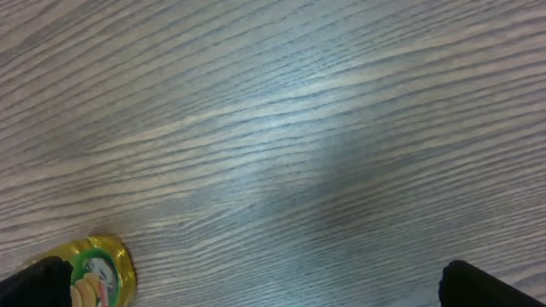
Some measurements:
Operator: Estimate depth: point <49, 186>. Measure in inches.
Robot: I'd estimate 11.2 inches.
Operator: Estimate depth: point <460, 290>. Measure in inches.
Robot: I'd estimate 3.5 inches.
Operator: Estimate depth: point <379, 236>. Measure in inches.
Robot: I'd estimate 10.2 inches.
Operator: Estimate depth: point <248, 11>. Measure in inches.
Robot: I'd estimate 10.3 inches.
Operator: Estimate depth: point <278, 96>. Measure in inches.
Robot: I'd estimate 10.3 inches.
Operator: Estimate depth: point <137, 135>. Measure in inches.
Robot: I'd estimate 10.8 inches.
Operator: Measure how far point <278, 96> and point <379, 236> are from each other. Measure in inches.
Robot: Around 4.7 inches, point to point.
